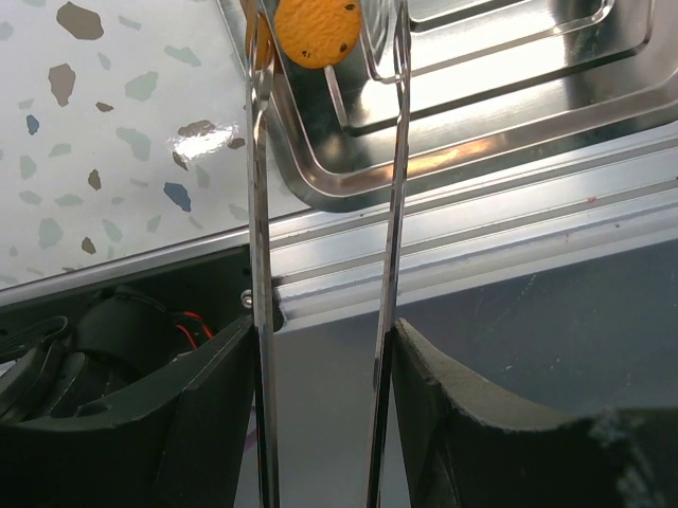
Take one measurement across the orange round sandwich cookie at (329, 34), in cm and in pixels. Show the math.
Real size ≈ 4.2 cm
Edge pixels: (277, 34), (359, 34)
Size in the image = 359 - 277 = 82 px
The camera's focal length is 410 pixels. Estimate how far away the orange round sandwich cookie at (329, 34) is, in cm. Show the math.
Depth = focal length × real size / size in the image = 410 × 4.2 / 82 = 21.0 cm
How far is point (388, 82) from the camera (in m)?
0.23
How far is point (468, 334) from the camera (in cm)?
32.2
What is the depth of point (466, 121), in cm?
24.2
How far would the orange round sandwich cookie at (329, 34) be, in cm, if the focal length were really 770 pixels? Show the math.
Depth = focal length × real size / size in the image = 770 × 4.2 / 82 = 39.4 cm
